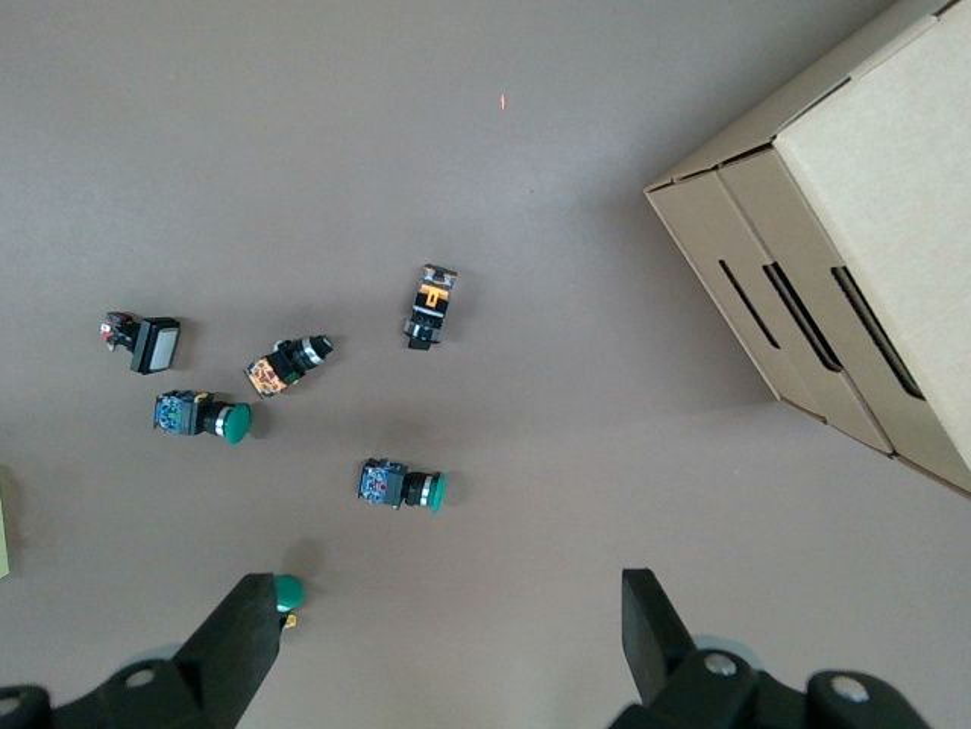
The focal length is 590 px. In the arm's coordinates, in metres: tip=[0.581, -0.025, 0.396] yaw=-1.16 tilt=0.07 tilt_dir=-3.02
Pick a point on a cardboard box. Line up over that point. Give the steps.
Cardboard box: pixel (821, 216)
Where the gripper would land: (481, 353)
Gap right in the picture ≈ 0.175 m
Gap up in the picture ≈ 0.107 m
Picture right, in the arm's axes = (cos(yaw), sin(yaw)) = (cos(-1.16), sin(-1.16)) = (0.399, -0.917)
Picture up, in the arm's axes = (-sin(yaw), cos(yaw)) = (0.917, 0.399)
Move = gap right · picture right + gap up · picture up = 0.175 · (0.399, -0.917) + 0.107 · (0.917, 0.399) = (0.168, -0.118) m
New position = tip + move = (0.581, -0.025) + (0.168, -0.118) = (0.749, -0.143) m
Length of the move = √(0.168² + (-0.118)²) = 0.205 m
Lined up before moving (within 0.02 m)? 0.205 ≥ 0.02, so no
